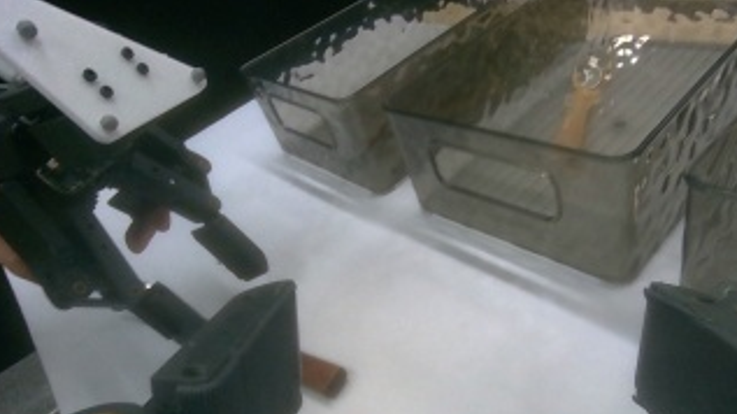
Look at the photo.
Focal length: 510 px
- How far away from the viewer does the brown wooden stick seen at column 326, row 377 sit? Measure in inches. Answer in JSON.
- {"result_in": 9.9}
